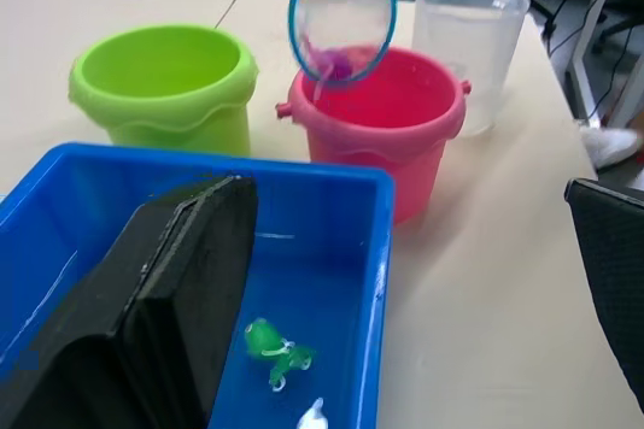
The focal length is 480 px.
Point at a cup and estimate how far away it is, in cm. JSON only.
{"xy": [470, 16], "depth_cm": 35.1}
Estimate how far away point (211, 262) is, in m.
0.071
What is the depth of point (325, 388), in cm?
23.3
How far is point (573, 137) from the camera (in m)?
0.435
